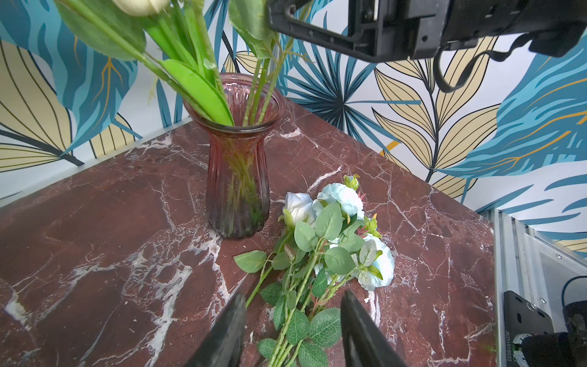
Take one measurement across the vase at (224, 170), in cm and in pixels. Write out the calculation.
Physical size ≈ 21.1 cm
Opposite edges: (215, 230), (239, 73)
Size in the image = √((239 − 215)² + (230 − 73)²) = 159 px
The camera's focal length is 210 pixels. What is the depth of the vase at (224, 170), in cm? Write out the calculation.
Distance from the camera = focal length × physical size / size in the image = 210 × 21.1 / 159 = 27.9 cm
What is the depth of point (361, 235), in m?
0.340
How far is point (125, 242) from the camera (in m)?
0.310
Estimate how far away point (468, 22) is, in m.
0.126
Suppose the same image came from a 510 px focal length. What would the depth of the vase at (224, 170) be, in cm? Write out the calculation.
Distance from the camera = focal length × physical size / size in the image = 510 × 21.1 / 159 = 67.7 cm
